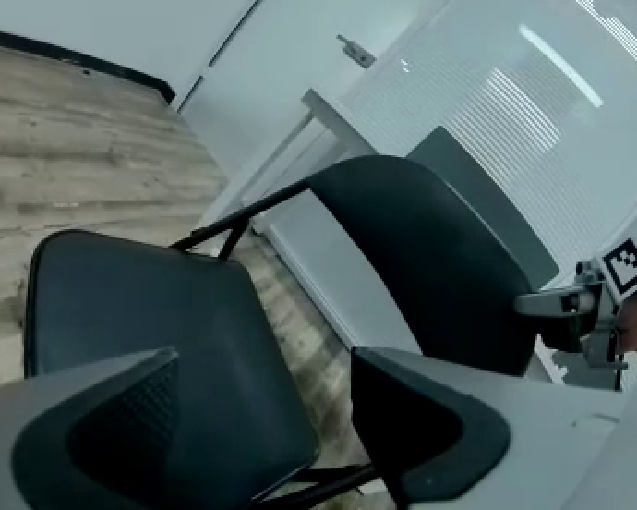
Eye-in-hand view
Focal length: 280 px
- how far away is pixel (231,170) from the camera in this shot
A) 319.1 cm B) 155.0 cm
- B)
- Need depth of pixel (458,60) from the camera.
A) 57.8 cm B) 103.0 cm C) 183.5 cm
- B)
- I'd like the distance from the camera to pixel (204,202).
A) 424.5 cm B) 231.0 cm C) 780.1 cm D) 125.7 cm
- D)
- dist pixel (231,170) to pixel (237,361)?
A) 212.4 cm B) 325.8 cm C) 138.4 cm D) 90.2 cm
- C)
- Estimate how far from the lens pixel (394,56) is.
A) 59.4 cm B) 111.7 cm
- B)
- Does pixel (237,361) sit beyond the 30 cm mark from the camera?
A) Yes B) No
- A)
